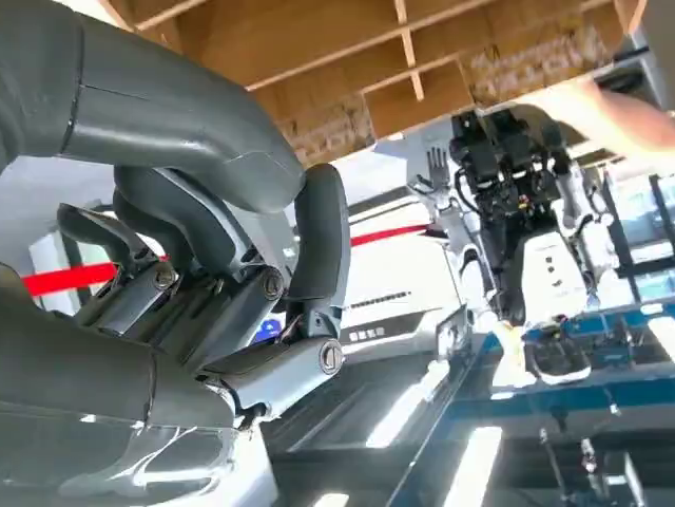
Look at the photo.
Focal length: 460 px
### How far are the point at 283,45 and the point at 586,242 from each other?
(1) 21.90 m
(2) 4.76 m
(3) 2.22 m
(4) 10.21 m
3

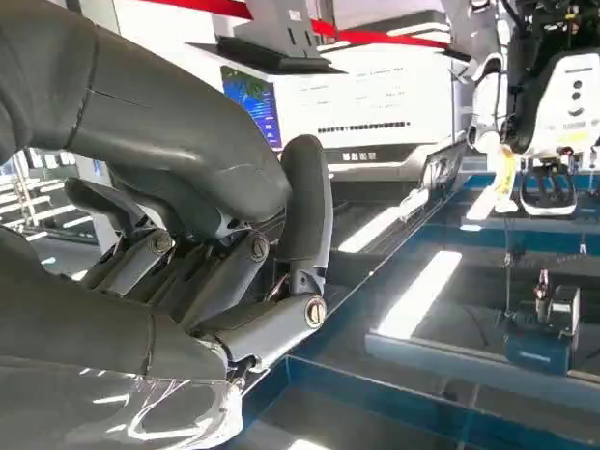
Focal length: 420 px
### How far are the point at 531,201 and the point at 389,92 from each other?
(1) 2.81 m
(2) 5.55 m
2

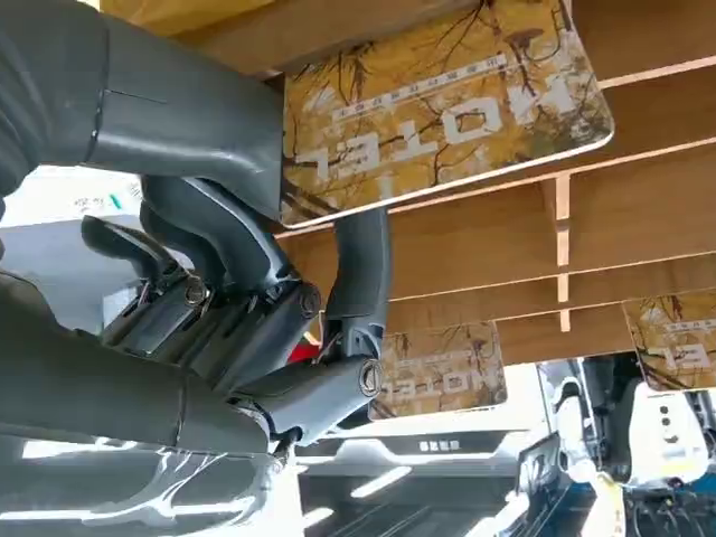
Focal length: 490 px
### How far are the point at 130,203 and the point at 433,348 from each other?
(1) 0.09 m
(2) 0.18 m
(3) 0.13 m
2

